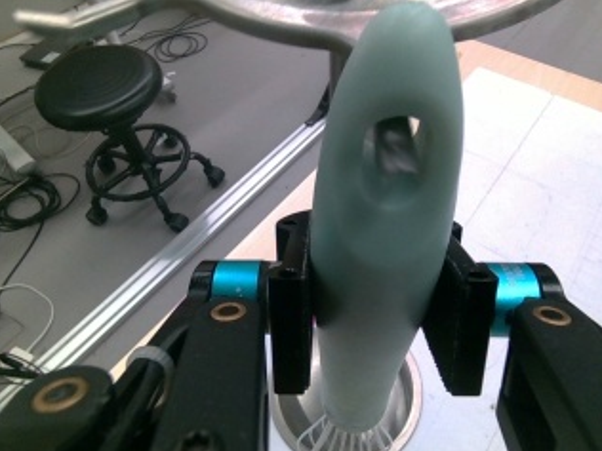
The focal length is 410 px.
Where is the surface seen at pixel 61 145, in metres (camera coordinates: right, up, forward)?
(-0.887, 0.298, 1.573)

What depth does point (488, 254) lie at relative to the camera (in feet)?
1.550

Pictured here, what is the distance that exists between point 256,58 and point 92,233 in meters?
1.013

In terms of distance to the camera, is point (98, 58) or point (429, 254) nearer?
point (429, 254)

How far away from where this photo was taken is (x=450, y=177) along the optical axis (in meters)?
0.076

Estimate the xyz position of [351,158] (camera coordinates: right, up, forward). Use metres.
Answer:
(0.009, 0.012, 0.075)

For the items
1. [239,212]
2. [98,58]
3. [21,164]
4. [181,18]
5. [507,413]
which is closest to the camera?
[507,413]

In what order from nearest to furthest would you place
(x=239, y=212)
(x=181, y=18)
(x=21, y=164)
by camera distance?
(x=239, y=212) → (x=21, y=164) → (x=181, y=18)

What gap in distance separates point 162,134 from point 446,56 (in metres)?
1.448

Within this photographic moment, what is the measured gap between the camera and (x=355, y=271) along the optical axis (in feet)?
0.277

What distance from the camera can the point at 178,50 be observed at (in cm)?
187.8

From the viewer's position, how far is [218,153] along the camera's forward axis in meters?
1.488

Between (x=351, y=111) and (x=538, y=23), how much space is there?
2289mm

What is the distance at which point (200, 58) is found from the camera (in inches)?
72.32

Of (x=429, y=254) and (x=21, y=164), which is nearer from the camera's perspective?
(x=429, y=254)

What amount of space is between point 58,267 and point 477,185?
1218mm

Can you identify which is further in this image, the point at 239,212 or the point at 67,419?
the point at 239,212

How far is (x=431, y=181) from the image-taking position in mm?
75

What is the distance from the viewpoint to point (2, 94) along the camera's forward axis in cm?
175.7

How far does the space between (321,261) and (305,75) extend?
1.756 meters

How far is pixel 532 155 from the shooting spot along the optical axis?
0.558 metres

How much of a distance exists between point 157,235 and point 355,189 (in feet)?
4.308

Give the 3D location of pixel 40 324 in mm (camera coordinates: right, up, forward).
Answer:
(-712, -272, 1163)
